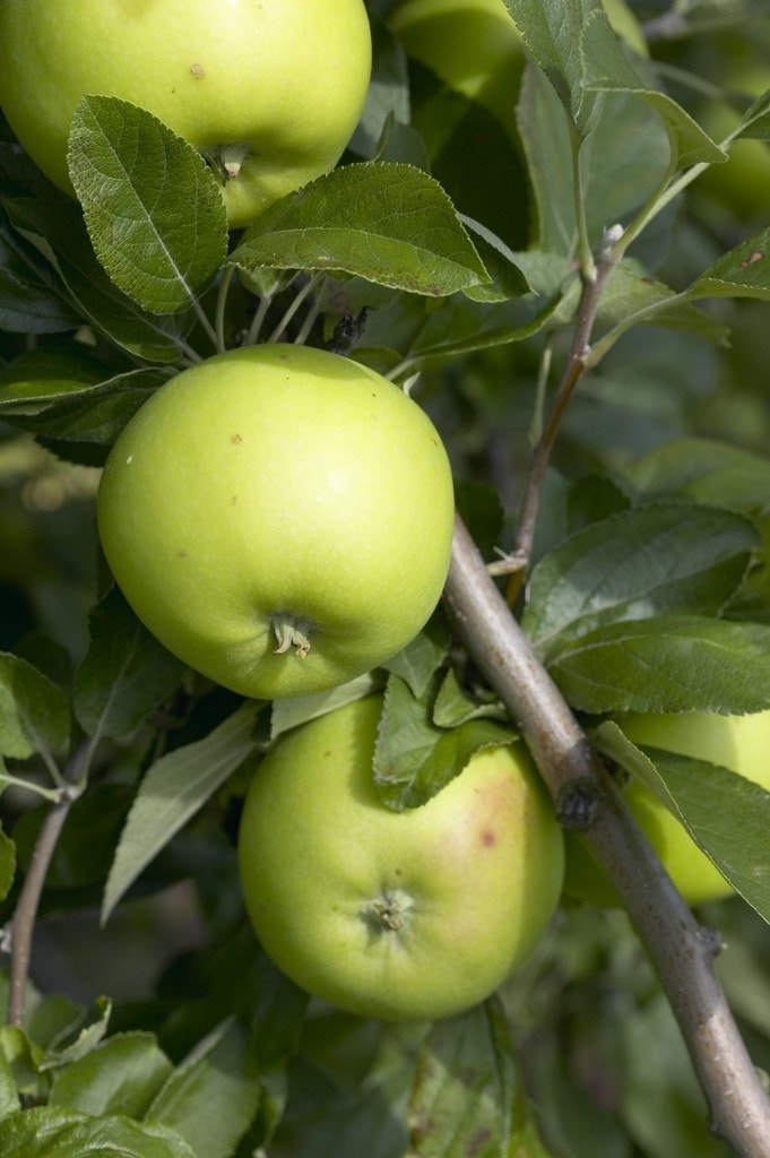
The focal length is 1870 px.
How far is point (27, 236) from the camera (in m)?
0.410
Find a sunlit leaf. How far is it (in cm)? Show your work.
Pixel: (147, 202)
Endpoints: (94, 96), (191, 300)
Span in the image = √((191 - 94)² + (300 - 96)²) = 226 px
Actual span ≈ 4.6 cm
Distance from the camera = focal length × actual span / span in the image = 1870 × 4.6 / 226 = 38.1 cm
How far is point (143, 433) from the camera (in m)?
0.384
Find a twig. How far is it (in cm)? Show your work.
Pixel: (559, 406)
Endpoints: (510, 605), (614, 226)
Span in the image = √((614 - 510)² + (605 - 226)²) = 393 px
Actual span ≈ 9.5 cm
Distance from the camera = focal length × actual span / span in the image = 1870 × 9.5 / 393 = 45.2 cm
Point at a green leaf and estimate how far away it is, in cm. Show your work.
Pixel: (368, 232)
Endpoints: (256, 223), (469, 239)
Span in the image = √((469 - 256)² + (239 - 223)²) = 214 px
Actual span ≈ 4.3 cm
Distance from the camera = focal length × actual span / span in the image = 1870 × 4.3 / 214 = 37.6 cm
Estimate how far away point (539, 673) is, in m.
0.449
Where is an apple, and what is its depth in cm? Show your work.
Pixel: (278, 519)
Endpoints: (114, 446), (441, 588)
Span in the image = √((441 - 114)² + (588 - 446)²) = 357 px
Actual span ≈ 7.2 cm
Distance from the camera = focal length × actual span / span in the image = 1870 × 7.2 / 357 = 37.7 cm
